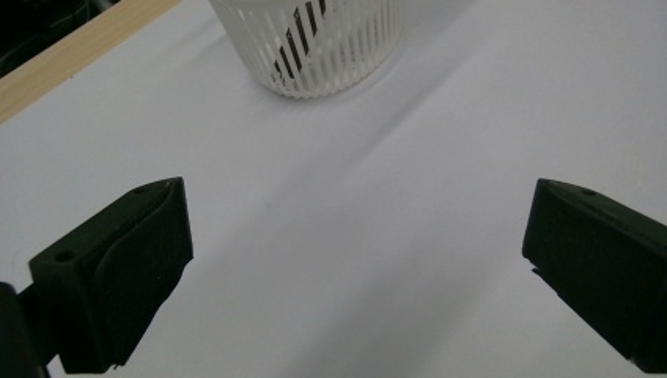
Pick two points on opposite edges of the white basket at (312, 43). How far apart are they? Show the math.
Real span ≈ 10.8 cm
Edges: (236, 48), (390, 48)
Span in pixels = 390 − 236 = 154 px
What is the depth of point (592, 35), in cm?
23.9
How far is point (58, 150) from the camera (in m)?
0.262
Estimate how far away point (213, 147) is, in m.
0.242
